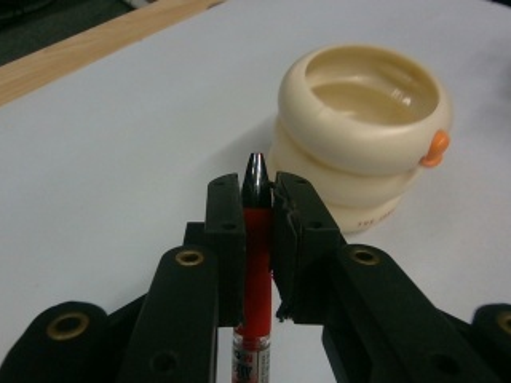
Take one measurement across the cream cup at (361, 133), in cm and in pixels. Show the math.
Physical span ≈ 9.6 cm
Edges: (285, 77), (416, 173)
Span in pixels = sqrt((416 - 285)^2 + (173 - 77)^2) = 162 px
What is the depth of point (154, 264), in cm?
24.1
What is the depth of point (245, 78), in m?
0.365
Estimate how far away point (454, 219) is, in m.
0.267
